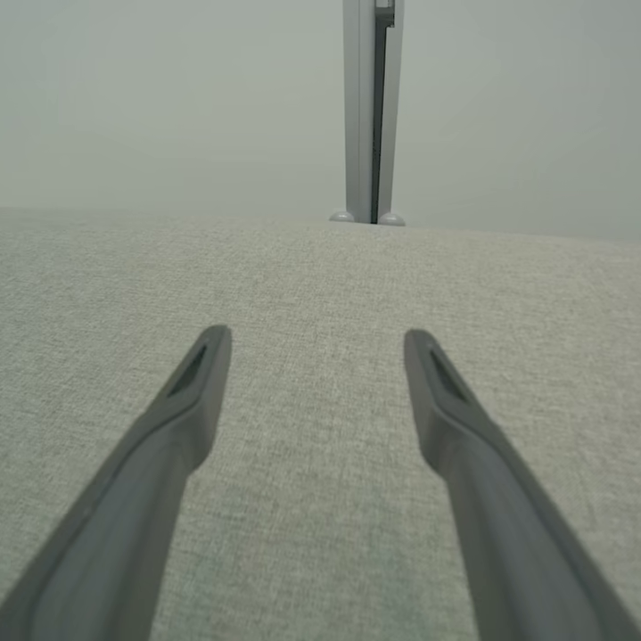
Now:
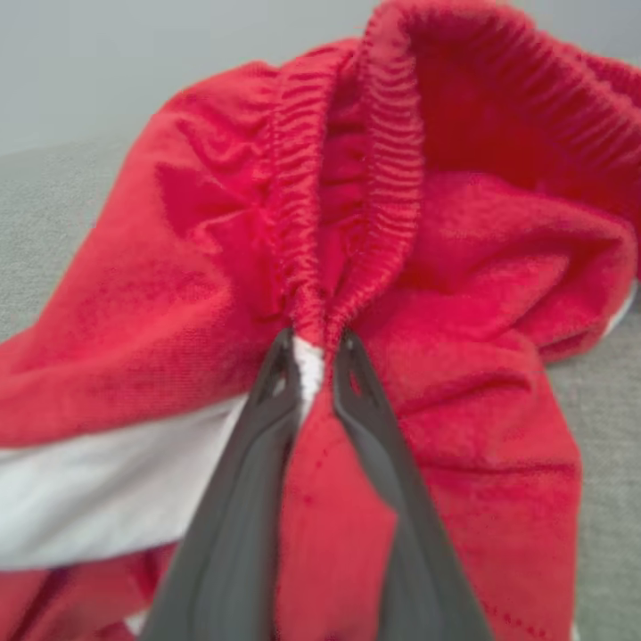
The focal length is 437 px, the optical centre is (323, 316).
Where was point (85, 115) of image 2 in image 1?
[52, 189]
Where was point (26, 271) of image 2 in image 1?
out of view
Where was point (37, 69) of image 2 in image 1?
[20, 143]
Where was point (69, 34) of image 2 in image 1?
[60, 122]
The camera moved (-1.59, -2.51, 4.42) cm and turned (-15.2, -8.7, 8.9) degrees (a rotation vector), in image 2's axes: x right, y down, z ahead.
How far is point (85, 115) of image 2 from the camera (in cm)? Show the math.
In image 1: (52, 189)
Lens distortion: small
With the camera's turn undone = (52, 189) rotated by (15.2, 8.7, -8.9) degrees = (89, 109)
Shift in y = 109 - 115 = -6 px, too small to triangulate
Depth by eye ≈ 66.5 cm
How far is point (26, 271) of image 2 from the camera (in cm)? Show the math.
In image 1: out of view, so can't triangulate
Depth by eye ≈ 22.2 cm
